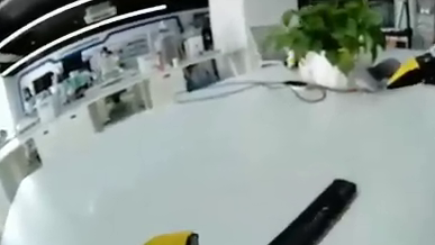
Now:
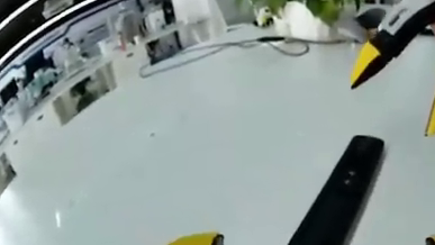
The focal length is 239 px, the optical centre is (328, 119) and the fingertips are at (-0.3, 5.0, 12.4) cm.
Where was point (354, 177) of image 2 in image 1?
[326, 211]
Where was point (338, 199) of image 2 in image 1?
[309, 225]
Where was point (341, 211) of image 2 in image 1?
[310, 233]
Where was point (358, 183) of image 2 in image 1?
[328, 215]
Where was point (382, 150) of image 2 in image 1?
[354, 193]
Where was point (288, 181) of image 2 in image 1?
[279, 207]
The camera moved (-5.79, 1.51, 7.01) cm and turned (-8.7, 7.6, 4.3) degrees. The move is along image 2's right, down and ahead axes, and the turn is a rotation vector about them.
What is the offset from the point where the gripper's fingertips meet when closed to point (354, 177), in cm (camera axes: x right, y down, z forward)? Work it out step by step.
In image 1: (326, 211)
Lens distortion: small
Corrected for the turn = (326, 211) rotated by (8.7, -7.6, -4.3) degrees = (300, 173)
Shift in x = 300 - 354 = -54 px
Pixels from centre = 300 - 328 = -28 px
Depth = (focal length * move right - pixels from centre * move ahead) / shift = (239 * (-5.79) - (-28) * 7.01) / (-54) = (-1383.81 - (-196.28)) / (-54) = -1187.53 / (-54) = 22.0 cm
Right of the camera = (x - centre x) * depth / focal length = (354 - 328) * 22.0 / 239 = 2.4 cm
Down from the camera = (y - centre y) * depth / focal length = (177 - 119) * 22.0 / 239 = 5.3 cm
Offset = (right, down, depth) - fingertips = (2.4, 5.3, 22.0) - (-0.3, 5.0, 12.4) = (2.7, 0.3, 9.6) cm
Between the fingers? no
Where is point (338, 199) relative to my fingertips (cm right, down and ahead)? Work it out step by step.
In image 1: (309, 225)
Lens distortion: small
Corrected for the turn = (309, 225) rotated by (8.7, -7.6, -4.3) degrees = (285, 188)
Shift in x = 285 - 338 = -53 px
Pixels from centre = 285 - 328 = -43 px
Depth = (focal length * move right - pixels from centre * move ahead) / shift = (239 * (-5.79) - (-43) * 7.01) / (-53) = (-1383.81 - (-301.43)) / (-53) = -1082.38 / (-53) = 20.4 cm
Right of the camera ~ 1.0 cm
Down from the camera ~ 7.1 cm
Offset = (right, down, depth) - fingertips = (1.0, 7.1, 20.4) - (-0.3, 5.0, 12.4) = (1.3, 2.1, 8.0) cm
Between the fingers? no
